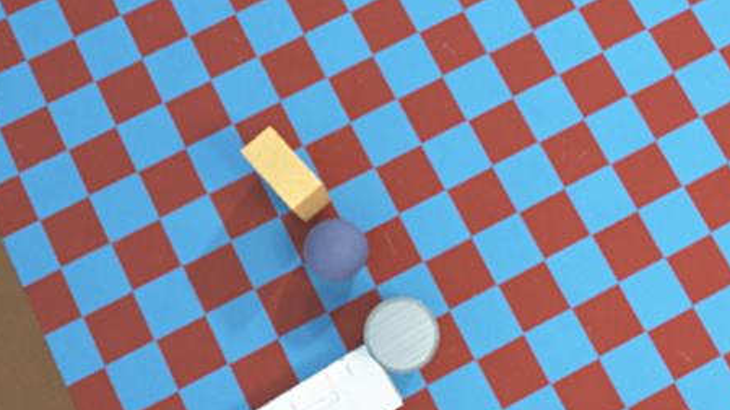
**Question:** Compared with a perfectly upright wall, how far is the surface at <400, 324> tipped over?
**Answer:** 90 degrees

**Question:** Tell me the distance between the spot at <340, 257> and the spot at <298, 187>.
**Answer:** 81 mm

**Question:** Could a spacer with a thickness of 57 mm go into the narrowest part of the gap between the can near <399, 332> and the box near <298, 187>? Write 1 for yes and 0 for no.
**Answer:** 1

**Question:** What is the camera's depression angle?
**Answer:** 81 degrees

